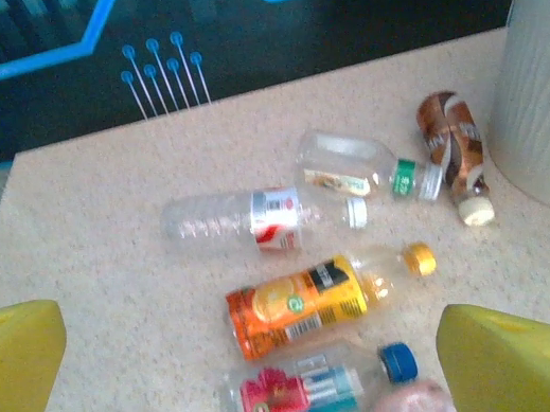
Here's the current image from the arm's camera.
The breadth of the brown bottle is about 47 millimeters.
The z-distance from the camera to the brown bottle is 474 millimeters.
